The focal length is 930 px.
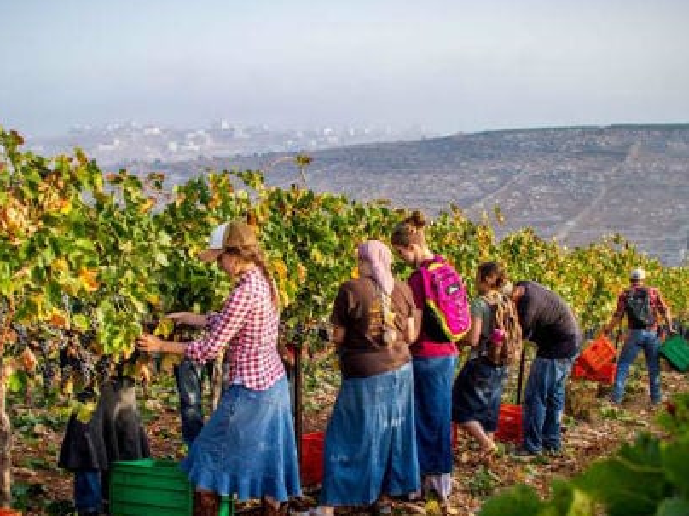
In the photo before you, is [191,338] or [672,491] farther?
[191,338]

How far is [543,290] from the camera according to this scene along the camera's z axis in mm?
8978

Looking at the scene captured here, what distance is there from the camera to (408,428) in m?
6.48

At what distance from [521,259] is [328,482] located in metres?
9.77

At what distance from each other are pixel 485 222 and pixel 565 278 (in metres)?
5.15

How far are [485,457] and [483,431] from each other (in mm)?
405

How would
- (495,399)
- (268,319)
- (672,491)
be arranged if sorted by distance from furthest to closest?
(495,399) → (268,319) → (672,491)

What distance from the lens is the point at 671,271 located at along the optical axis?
97.9 feet

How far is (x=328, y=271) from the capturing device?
834 cm

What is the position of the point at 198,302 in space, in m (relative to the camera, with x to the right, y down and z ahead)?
(-1.13, 0.34, 7.18)

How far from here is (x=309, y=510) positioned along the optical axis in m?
6.42

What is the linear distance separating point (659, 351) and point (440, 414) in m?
7.04

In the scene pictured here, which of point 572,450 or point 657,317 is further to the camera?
point 657,317

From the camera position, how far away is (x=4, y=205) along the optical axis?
4.99m

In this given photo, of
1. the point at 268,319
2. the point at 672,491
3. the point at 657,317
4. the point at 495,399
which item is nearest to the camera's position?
the point at 672,491

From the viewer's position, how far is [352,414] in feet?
20.4

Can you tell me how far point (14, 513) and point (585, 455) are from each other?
21.1 ft

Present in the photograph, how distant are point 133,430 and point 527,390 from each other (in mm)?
4320

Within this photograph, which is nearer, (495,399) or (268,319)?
(268,319)

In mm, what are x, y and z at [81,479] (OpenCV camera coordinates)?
(-1699, 1430, 5961)

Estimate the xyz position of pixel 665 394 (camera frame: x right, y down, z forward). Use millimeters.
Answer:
(5312, 2255, 15445)

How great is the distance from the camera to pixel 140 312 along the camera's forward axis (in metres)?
5.78

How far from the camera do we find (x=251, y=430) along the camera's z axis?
529 centimetres
